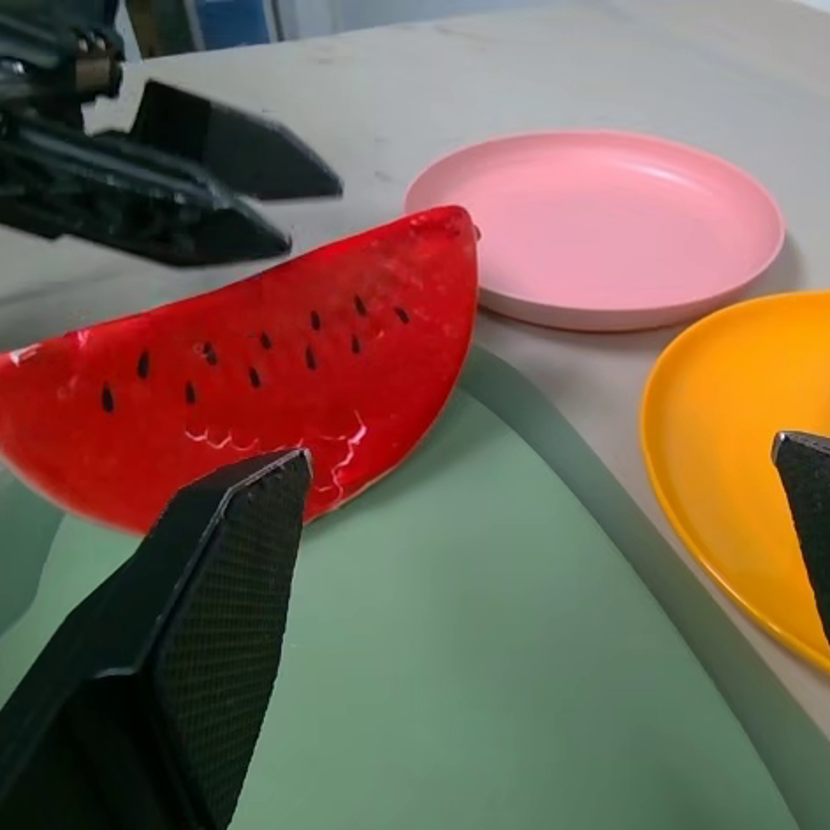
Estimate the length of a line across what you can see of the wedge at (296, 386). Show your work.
True size ≈ 14.2 cm
Edges: (18, 474), (472, 332)
Apparent size = √((472 - 18)² + (474 - 332)²) = 476 px
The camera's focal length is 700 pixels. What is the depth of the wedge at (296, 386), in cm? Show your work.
Depth = focal length × true size / apparent size = 700 × 14.2 / 476 = 20.9 cm
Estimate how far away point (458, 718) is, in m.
0.179
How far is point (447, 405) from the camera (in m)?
0.267
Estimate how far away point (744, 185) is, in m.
0.372
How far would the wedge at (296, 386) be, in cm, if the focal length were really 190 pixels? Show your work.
Depth = focal length × true size / apparent size = 190 × 14.2 / 476 = 5.7 cm
